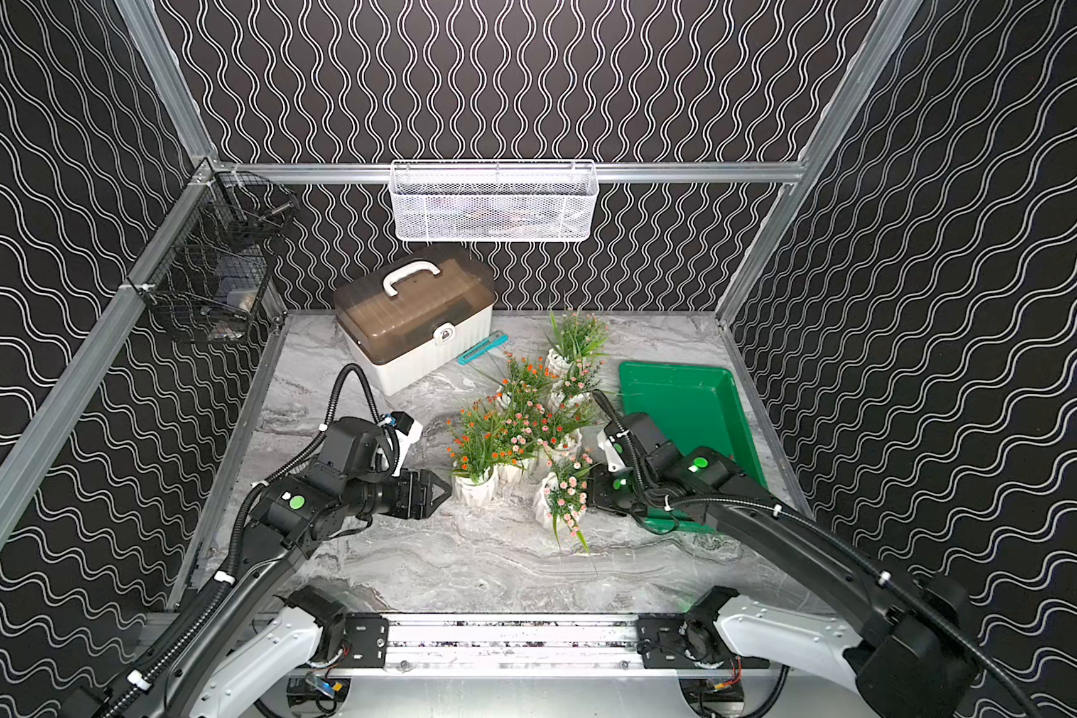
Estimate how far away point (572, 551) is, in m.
0.857
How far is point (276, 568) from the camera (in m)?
0.476
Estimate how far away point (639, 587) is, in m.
0.817
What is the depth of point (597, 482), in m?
0.709
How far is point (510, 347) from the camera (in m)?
1.159
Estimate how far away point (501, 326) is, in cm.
121.5
